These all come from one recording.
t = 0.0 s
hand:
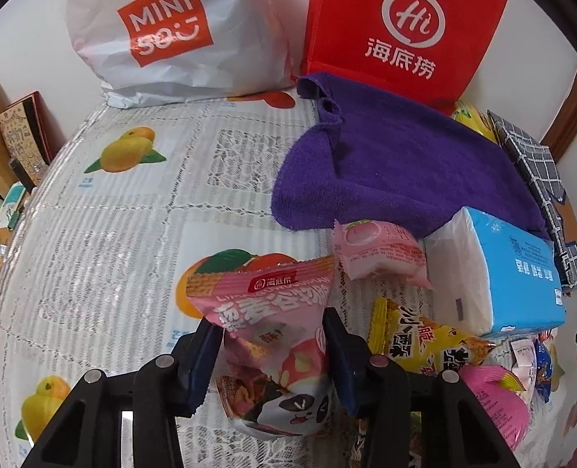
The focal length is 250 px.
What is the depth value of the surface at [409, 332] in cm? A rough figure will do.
12 cm.
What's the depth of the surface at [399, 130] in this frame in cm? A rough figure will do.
28 cm.
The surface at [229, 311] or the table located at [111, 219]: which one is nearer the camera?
The surface at [229, 311].
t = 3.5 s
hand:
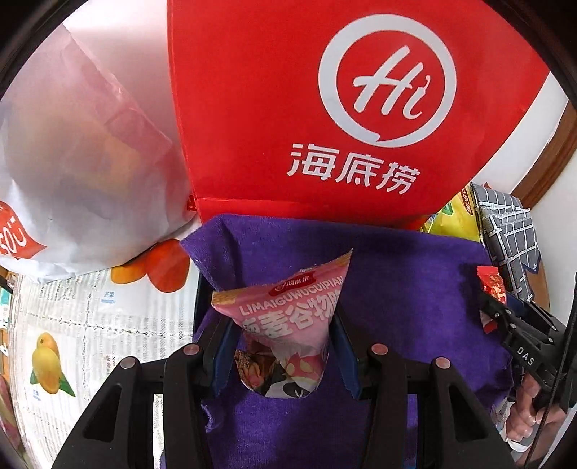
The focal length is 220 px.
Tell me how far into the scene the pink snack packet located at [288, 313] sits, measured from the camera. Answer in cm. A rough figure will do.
9 cm.
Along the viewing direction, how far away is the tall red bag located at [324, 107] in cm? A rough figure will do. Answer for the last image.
10 cm.
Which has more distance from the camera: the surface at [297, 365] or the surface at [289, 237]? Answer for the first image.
The surface at [289, 237].
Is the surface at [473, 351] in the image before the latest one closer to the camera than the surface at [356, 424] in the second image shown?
Yes.
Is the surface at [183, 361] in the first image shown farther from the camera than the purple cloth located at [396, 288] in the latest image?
No.
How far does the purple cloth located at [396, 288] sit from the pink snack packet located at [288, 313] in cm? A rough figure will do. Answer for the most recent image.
15 cm.
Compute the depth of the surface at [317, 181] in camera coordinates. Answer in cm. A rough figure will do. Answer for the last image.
14 cm.
